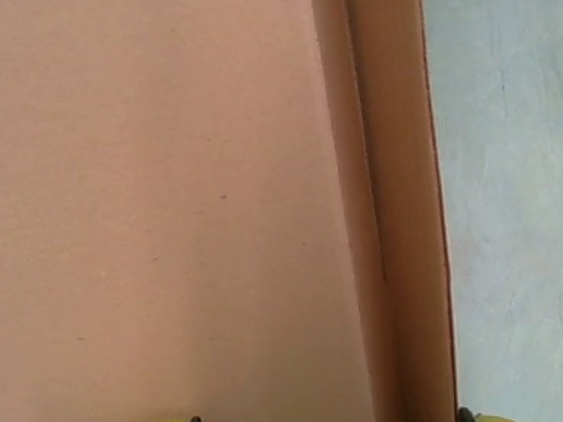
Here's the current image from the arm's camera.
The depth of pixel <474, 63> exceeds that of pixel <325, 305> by 18 cm.
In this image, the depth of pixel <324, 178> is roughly 9 cm.
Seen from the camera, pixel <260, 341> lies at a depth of 9 cm.
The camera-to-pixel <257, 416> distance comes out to 9 cm.
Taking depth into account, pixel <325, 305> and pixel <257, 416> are 2 cm apart.
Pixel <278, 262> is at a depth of 9 cm.
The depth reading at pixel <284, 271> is 9 cm.
